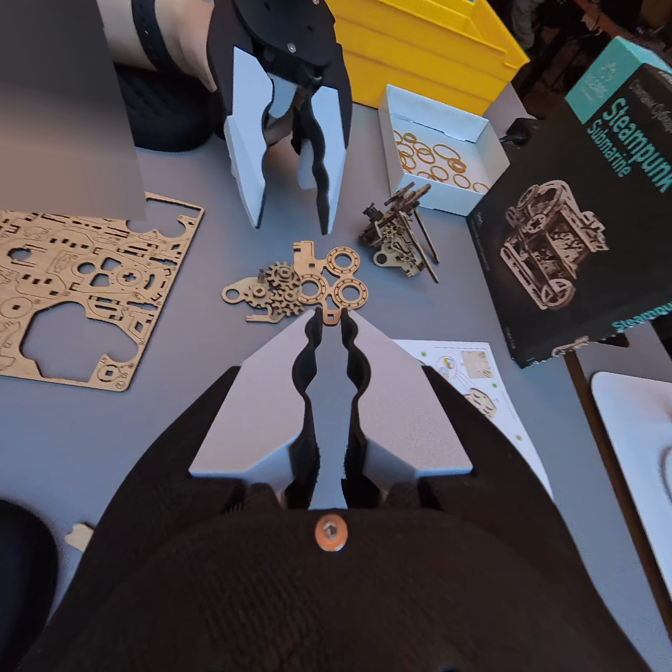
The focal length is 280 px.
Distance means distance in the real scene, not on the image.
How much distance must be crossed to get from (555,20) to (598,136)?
326.7 centimetres

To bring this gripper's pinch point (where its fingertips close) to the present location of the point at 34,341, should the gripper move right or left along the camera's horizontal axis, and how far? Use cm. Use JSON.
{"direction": "left", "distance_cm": 18.3}

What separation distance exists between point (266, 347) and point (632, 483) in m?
0.34

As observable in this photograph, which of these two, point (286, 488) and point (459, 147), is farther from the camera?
point (459, 147)

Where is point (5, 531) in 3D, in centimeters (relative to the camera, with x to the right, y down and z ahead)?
(-14.7, 8.7, 12.5)

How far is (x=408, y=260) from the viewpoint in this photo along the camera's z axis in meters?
0.26

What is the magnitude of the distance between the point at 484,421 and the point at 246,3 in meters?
0.26

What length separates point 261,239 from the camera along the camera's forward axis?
0.25 metres

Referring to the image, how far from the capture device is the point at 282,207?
0.28m

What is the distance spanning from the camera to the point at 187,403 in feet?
0.60

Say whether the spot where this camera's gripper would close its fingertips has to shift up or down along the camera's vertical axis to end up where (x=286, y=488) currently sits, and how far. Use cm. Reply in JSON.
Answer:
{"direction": "down", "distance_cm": 10.9}

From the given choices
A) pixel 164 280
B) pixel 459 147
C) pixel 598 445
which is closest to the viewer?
pixel 164 280

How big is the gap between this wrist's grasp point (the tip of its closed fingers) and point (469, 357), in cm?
16.8

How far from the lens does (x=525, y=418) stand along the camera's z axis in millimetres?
249

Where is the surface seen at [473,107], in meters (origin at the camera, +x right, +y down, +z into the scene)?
(0.201, -0.335, 0.413)

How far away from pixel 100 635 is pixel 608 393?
395 millimetres

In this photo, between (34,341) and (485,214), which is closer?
(34,341)

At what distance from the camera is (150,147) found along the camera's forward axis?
26.0 cm

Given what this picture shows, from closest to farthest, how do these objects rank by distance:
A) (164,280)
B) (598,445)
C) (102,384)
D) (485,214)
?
(102,384), (164,280), (598,445), (485,214)

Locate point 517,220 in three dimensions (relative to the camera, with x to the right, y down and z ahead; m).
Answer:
(0.179, -0.114, 0.278)

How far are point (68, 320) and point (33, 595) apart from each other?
0.471 feet

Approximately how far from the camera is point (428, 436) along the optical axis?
0.234 feet

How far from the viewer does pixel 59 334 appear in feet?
0.58

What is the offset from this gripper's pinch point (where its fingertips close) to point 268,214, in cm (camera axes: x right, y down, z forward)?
(-6.2, -10.3, 11.6)

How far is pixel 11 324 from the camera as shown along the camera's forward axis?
0.561ft

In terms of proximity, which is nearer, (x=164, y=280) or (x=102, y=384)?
(x=102, y=384)

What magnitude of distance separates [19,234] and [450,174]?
450 millimetres
